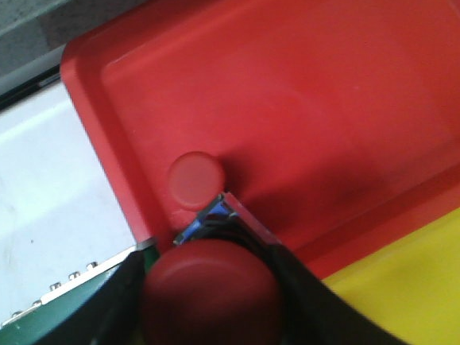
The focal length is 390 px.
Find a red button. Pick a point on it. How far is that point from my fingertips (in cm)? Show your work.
Where the fingertips would meet: pixel (213, 279), depth ≈ 11.7 cm
Red button: pixel (213, 304), depth ≈ 8.6 cm
Ahead = object depth − fingertip depth = 8.6 − 11.7 = -3.1 cm
Right of the fingertips ≈ -0.1 cm
Down from the fingertips ≈ -0.3 cm
Total distance = √(ahead² + right² + down²) = √((-3.1)² + (-0.1)² + (-0.3)²) = 3.1 cm
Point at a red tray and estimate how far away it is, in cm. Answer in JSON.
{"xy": [333, 94], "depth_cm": 32.2}
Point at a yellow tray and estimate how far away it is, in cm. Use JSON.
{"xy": [408, 292], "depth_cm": 29.4}
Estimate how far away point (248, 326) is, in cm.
8.5
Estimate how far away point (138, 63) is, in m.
0.346
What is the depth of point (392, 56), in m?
0.321
